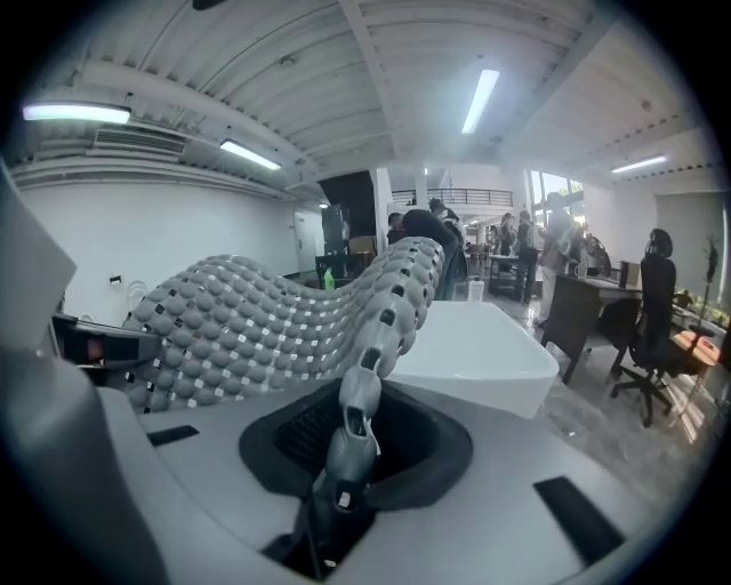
What distance separates the surface at (520,269) from the camera?
=> About 2.29 m.
How far from the camera would you say the surface at (314,237) is?
=> 5.71 m, roughly.
Given the surface at (252,175) and the surface at (354,190), return the one closer to the camera.
=> Pretty sure it's the surface at (252,175).
Next: the surface at (497,390) or the surface at (247,218), which is closer to the camera?
=> The nearer one is the surface at (497,390).
Distance from the surface at (497,390) to the surface at (367,211)?
=> It comes to 4.19 m.
